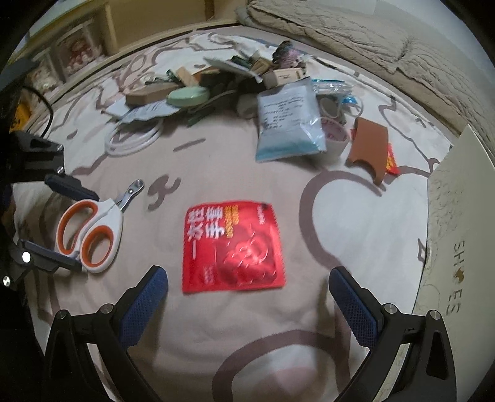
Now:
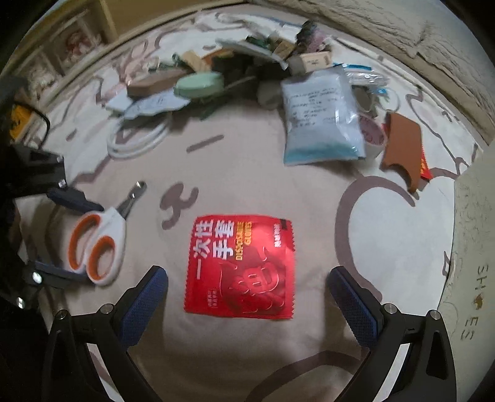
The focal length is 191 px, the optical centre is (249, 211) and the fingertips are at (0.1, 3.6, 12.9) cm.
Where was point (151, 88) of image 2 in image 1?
[147, 98]
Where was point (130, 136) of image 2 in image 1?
[125, 138]
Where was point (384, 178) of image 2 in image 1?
[349, 172]
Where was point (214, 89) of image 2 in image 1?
[200, 100]
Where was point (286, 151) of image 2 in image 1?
[258, 150]
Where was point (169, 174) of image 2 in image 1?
[158, 168]
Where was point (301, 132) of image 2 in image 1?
[270, 133]
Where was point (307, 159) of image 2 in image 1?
[275, 156]
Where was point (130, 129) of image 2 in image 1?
[125, 133]
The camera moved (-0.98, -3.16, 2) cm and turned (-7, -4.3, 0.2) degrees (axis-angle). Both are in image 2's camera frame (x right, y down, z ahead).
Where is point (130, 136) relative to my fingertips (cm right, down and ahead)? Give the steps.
In image 1: (125, 138)
Lens distortion: too large to triangulate
Depth by eye ≈ 15.7 cm
Right of the camera ≈ -12.2 cm
Down from the camera ≈ -7.7 cm
Offset = (right, down, depth) - fingertips = (-12.2, -7.7, 15.7) - (0.1, 3.6, 12.9) = (-12.3, -11.3, 2.8) cm
Between the fingers? no
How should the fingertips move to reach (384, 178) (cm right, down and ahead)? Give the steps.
In image 1: (349, 172)
Lens distortion: large, but it mostly cancels out here
With the camera's turn undone = (349, 172) rotated by (7, 4.3, -0.2) degrees = (372, 144)
Shift in y = 144 - 178 = -34 px
Pixels from centre = 144 - 211 = -67 px
Depth = (focal length · move down - pixels from centre · move ahead) / shift = (191 · (-3.16) - (-67) · 2) / (-34) = (-603.56 - (-134)) / (-34) = -469.56 / (-34) = 13.8 cm
Right of the camera ≈ 12.2 cm
Down from the camera ≈ -3.0 cm
Offset = (right, down, depth) - fingertips = (12.2, -3.0, 13.8) - (0.1, 3.6, 12.9) = (12.1, -6.6, 0.9) cm
Between the fingers? no
